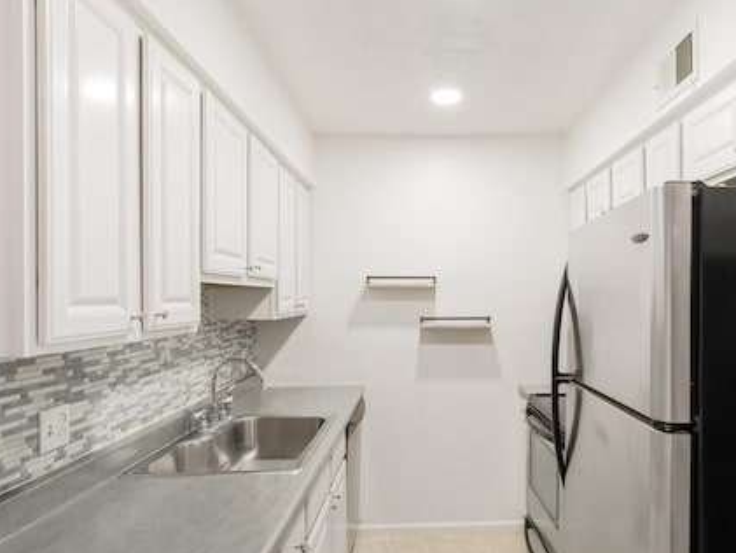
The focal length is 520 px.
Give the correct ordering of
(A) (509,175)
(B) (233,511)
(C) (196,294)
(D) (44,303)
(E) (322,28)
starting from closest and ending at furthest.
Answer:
(D) (44,303), (B) (233,511), (C) (196,294), (E) (322,28), (A) (509,175)

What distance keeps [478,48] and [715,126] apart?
40.8 inches

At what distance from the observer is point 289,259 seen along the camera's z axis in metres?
2.88

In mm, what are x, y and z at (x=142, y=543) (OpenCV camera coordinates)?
(-487, 586, 1213)

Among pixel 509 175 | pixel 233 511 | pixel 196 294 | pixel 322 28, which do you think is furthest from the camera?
pixel 509 175

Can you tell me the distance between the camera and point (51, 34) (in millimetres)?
1013

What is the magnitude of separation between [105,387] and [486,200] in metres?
2.48

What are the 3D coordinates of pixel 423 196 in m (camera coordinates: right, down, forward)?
(0.38, -0.53, 3.45)

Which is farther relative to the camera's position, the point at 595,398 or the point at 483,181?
the point at 483,181

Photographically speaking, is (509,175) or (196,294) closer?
(196,294)

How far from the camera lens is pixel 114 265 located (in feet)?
4.02

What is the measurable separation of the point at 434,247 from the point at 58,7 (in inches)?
103

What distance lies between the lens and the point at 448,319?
3351 millimetres

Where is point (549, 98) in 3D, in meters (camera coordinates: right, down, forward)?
(0.99, -0.96, 2.73)

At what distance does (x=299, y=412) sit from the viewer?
2605mm

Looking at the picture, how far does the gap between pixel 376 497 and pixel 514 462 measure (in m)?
0.93

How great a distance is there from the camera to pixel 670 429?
3.65 ft

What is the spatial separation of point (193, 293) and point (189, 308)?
2.3 inches

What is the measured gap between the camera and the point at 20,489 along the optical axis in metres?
1.33

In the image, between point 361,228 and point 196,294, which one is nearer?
point 196,294

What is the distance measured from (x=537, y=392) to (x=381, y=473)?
1.14 m

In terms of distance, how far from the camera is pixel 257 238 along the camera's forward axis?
2.29 m

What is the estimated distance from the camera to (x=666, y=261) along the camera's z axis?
3.68 ft
